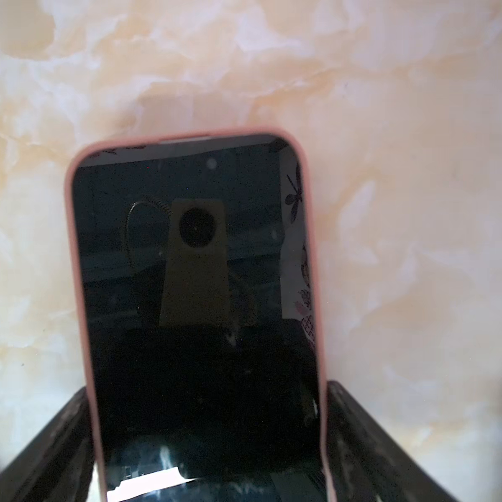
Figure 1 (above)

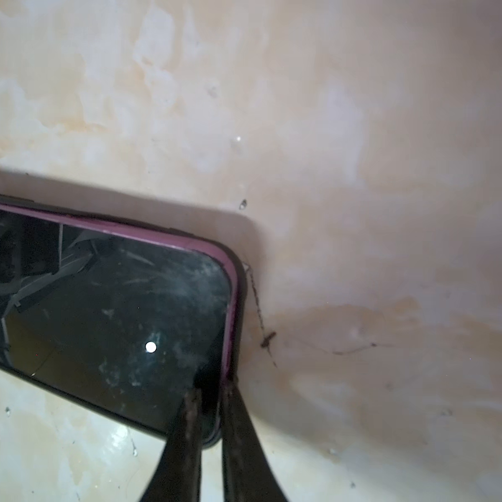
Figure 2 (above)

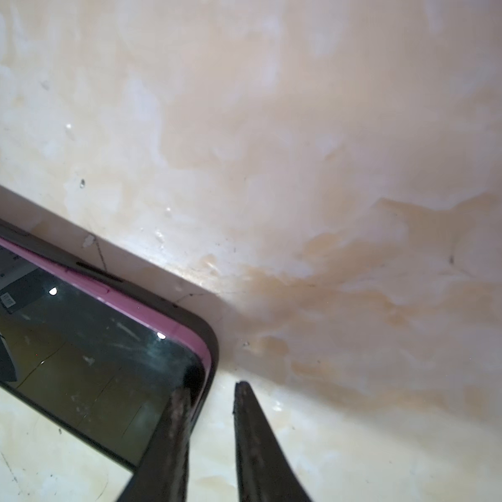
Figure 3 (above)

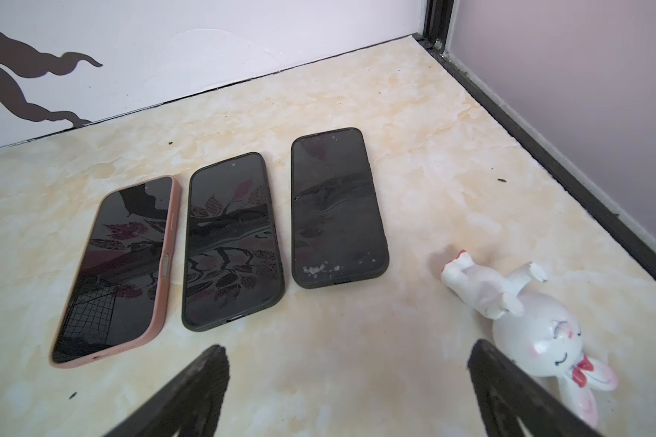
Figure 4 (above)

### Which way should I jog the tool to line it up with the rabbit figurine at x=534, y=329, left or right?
right

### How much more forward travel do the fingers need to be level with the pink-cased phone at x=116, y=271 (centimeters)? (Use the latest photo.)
9.9

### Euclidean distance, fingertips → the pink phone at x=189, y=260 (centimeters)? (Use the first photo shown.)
4.4

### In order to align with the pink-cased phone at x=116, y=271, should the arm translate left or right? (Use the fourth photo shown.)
left

